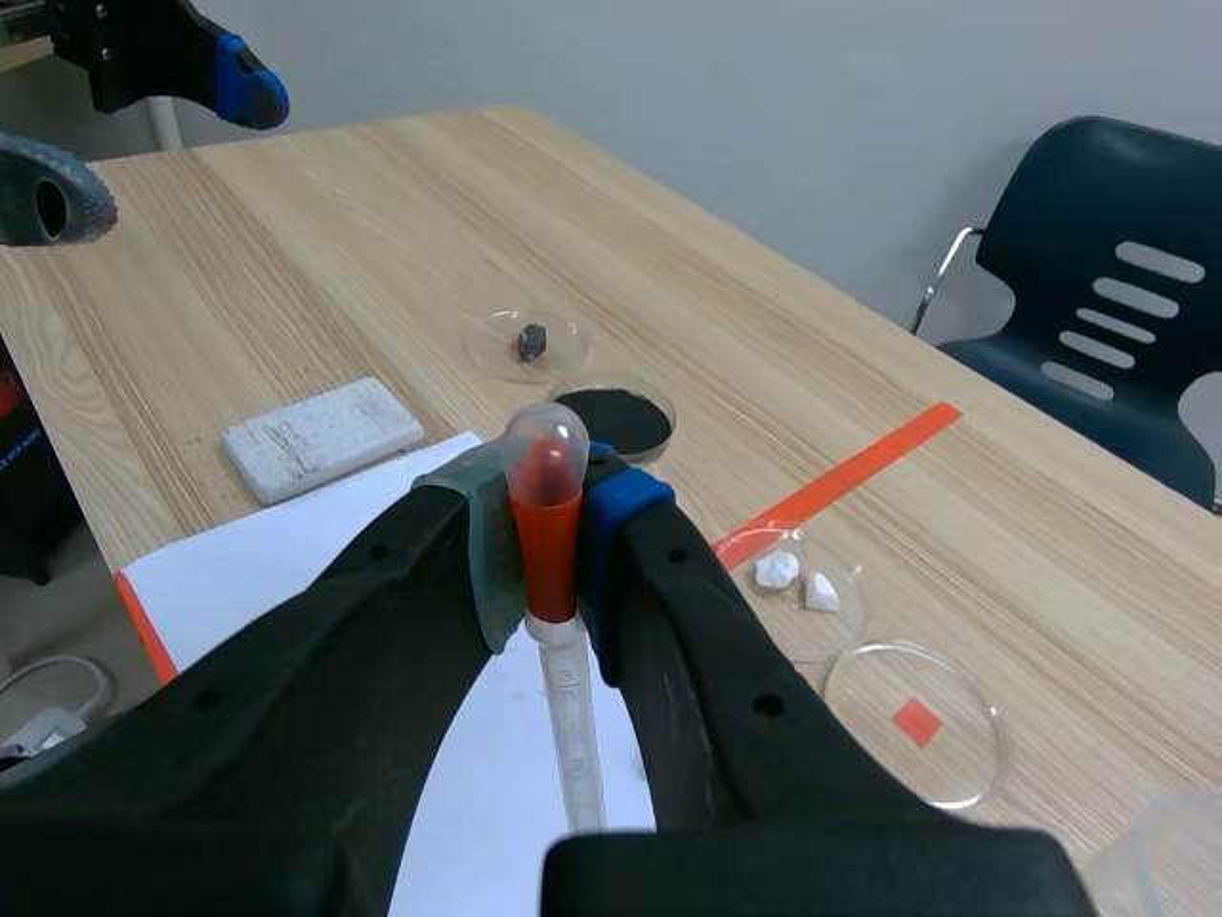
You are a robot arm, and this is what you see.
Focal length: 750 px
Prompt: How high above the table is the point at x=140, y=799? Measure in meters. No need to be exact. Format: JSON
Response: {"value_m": 0.28}

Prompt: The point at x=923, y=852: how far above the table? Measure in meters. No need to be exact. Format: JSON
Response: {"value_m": 0.30}

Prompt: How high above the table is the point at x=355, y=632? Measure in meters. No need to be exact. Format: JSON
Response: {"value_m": 0.27}

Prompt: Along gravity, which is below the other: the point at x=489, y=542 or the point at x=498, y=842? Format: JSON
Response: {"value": "point at x=498, y=842"}

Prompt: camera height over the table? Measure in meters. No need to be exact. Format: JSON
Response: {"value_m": 0.34}

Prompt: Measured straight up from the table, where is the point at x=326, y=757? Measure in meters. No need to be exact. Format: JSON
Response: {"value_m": 0.27}

